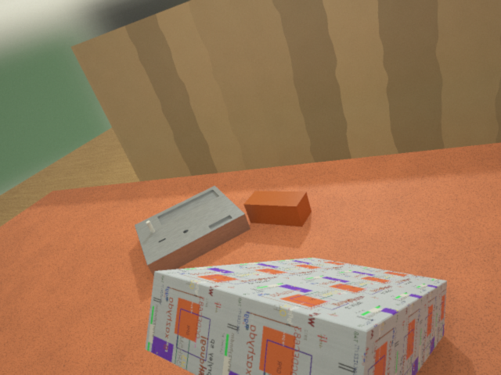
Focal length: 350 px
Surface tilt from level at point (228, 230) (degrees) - 90 deg
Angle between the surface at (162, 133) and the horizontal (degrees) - 90 deg
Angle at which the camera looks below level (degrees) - 27 deg
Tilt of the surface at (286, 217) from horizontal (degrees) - 90 deg
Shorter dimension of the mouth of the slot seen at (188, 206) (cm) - 4 cm
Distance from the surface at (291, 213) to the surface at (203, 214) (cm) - 15 cm
